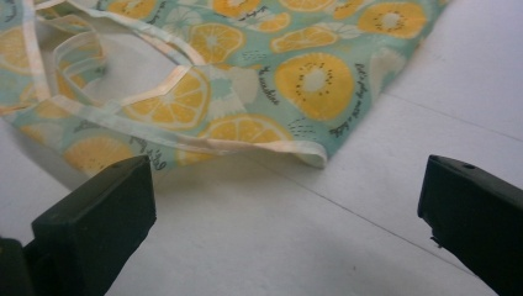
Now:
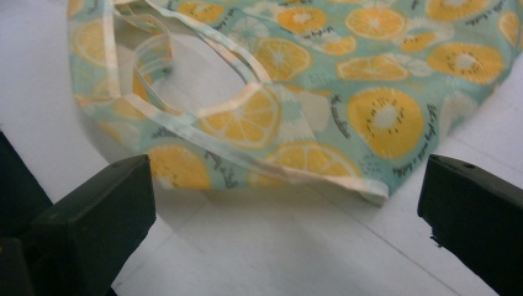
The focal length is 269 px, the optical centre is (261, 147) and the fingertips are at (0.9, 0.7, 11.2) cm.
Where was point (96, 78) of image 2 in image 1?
[20, 86]
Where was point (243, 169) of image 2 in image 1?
[170, 148]
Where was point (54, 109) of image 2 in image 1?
out of view
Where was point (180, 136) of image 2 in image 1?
[103, 125]
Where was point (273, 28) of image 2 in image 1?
[206, 15]
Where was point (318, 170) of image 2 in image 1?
[250, 139]
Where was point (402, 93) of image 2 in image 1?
[330, 55]
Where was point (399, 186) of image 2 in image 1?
[339, 147]
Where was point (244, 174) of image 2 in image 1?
[172, 153]
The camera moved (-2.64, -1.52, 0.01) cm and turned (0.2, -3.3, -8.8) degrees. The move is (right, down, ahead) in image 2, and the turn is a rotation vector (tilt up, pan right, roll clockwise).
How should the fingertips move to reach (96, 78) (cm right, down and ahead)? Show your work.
Match in image 1: (20, 86)
Lens distortion: small
Without the rotation = (20, 86) rotated by (-0.2, 3.3, 8.8) degrees = (58, 57)
Disparity in x = 58 - 96 = -38 px
Pixels from centre = 58 - 261 = -203 px
Depth = (focal length * move right - pixels from centre * move ahead) / disparity = (269 * (-2.64) - (-203) * 0.01) / (-38) = (-710.16 - (-2.03)) / (-38) = -708.13 / (-38) = 18.6 cm
Right of the camera = (x - centre x) * depth / focal length = (96 - 261) * 18.6 / 269 = -11.4 cm
Down from the camera = (y - centre y) * depth / focal length = (78 - 147) * 18.6 / 269 = -4.8 cm
Offset = (right, down, depth) - fingertips = (-11.4, -4.8, 18.6) - (0.9, 0.7, 11.2) = (-12.3, -5.5, 7.4) cm
Between the fingers? no
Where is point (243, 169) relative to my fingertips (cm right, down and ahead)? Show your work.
Match in image 1: (170, 148)
Lens distortion: small
Without the rotation = (170, 148) rotated by (-0.2, 3.3, 8.8) degrees = (188, 136)
Disparity in x = 188 - 243 = -55 px
Pixels from centre = 188 - 261 = -73 px
Depth = (focal length * move right - pixels from centre * move ahead) / disparity = (269 * (-2.64) - (-73) * 0.01) / (-55) = (-710.16 - (-0.73)) / (-55) = -709.43 / (-55) = 12.9 cm
Right of the camera = (x - centre x) * depth / focal length = (243 - 261) * 12.9 / 269 = -0.9 cm
Down from the camera = (y - centre y) * depth / focal length = (169 - 147) * 12.9 / 269 = 1.1 cm
Offset = (right, down, depth) - fingertips = (-0.9, 1.1, 12.9) - (0.9, 0.7, 11.2) = (-1.8, 0.4, 1.7) cm
Between the fingers? maybe
